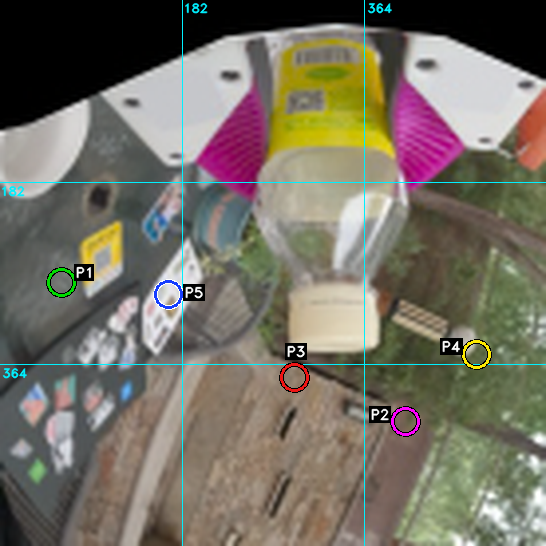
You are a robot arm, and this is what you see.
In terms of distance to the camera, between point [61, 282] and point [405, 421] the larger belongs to point [405, 421].
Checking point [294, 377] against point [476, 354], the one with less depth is point [476, 354].
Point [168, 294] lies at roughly 0.67 metres from the camera.
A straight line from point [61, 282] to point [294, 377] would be 3.03 metres long.
